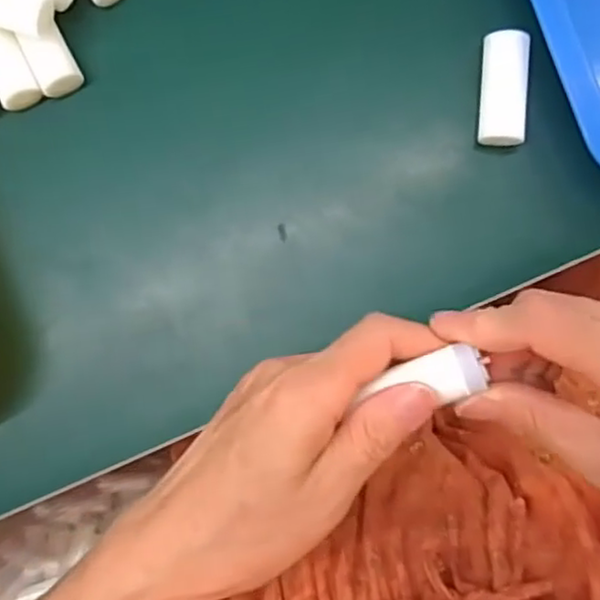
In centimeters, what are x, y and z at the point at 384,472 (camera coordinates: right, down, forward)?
(5.8, 11.6, 45.9)

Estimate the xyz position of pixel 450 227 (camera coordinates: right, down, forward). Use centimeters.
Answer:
(7.3, -3.6, 31.8)

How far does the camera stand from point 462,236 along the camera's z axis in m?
0.319

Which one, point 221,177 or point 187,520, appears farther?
point 221,177

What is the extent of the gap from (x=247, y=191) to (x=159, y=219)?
47mm

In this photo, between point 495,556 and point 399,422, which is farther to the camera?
point 495,556

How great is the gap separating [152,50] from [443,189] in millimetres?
165

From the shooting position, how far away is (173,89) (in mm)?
335

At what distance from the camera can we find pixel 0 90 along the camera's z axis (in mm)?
322

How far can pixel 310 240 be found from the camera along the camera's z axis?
320 mm

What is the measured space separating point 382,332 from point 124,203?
0.518 ft

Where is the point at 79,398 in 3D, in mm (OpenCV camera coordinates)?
(-113, 50, 341)

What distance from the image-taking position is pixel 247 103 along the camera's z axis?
33.5 cm

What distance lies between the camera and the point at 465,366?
25.0cm

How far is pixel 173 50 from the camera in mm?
332

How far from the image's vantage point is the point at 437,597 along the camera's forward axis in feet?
1.151

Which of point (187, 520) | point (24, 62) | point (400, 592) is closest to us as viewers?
point (187, 520)

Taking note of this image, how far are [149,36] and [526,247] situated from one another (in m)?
0.217

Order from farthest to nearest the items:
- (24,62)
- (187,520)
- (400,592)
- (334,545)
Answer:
(334,545) > (400,592) > (24,62) > (187,520)

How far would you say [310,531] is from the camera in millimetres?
233

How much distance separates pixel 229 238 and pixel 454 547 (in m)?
0.221

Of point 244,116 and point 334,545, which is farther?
point 334,545

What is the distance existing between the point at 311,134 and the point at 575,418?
0.185 m
